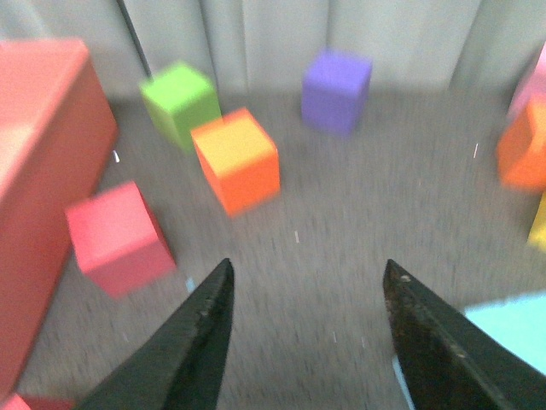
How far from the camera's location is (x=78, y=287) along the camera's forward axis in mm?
301

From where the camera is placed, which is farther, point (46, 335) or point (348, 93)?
point (348, 93)

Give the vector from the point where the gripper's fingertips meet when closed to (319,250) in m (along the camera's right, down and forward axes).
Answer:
(0.034, 0.020, 0.223)

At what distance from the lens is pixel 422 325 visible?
77 mm

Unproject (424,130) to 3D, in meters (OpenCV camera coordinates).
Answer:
(0.196, -0.103, 0.438)

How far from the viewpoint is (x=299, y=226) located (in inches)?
13.48

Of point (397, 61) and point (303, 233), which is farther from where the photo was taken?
point (397, 61)

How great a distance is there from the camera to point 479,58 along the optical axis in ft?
1.38

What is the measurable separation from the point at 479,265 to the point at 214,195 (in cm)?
26.7

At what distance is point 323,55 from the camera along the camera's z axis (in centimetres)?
40.4

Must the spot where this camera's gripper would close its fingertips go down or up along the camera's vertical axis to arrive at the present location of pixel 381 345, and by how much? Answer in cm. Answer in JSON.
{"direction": "down", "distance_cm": 8.9}

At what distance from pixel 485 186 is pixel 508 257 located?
0.09 meters

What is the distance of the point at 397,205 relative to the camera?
359 millimetres

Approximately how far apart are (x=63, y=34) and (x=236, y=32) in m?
0.21

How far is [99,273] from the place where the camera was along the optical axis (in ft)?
0.85

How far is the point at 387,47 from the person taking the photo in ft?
1.32

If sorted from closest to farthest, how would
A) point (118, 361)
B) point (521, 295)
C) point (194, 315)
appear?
point (194, 315), point (118, 361), point (521, 295)

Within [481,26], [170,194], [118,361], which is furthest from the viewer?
[481,26]

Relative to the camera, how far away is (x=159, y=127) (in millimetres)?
424

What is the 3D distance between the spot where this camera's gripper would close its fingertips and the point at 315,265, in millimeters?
218

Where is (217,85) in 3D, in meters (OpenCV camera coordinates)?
(-0.074, -0.168, 0.459)

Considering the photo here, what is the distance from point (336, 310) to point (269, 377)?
77 mm

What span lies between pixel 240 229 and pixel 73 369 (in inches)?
6.99

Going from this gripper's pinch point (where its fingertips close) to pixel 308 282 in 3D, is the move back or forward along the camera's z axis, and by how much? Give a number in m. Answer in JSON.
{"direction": "forward", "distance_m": 0.202}

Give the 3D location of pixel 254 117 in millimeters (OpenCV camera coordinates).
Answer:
(-24, -122, 451)

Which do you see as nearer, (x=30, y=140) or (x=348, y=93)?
(x=30, y=140)

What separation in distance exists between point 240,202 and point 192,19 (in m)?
0.22
